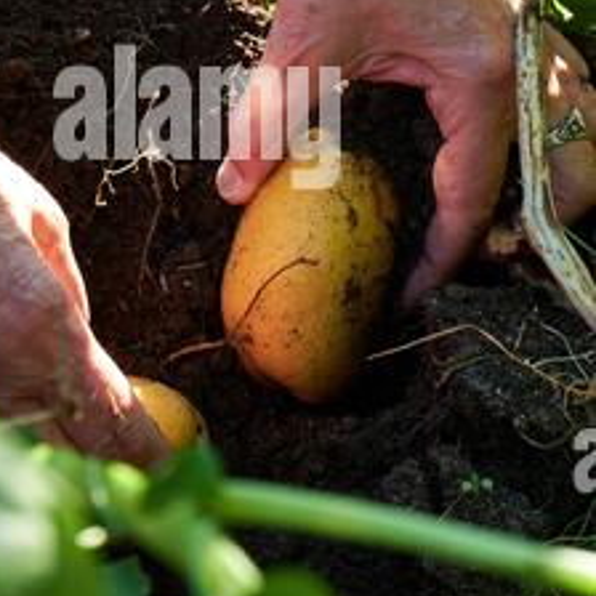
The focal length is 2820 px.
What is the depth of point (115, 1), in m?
1.019
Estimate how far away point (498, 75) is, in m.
0.894
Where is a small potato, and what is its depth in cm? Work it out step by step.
Position in the image: (309, 275)
Endpoints: (283, 384), (344, 152)
Apparent size = √((344 − 283)² + (384 − 152)²) = 240 px
Actual size ≈ 7.8 cm
Distance = focal length × actual size / apparent size = 2820 × 7.8 / 240 = 91.7 cm
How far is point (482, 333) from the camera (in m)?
0.873
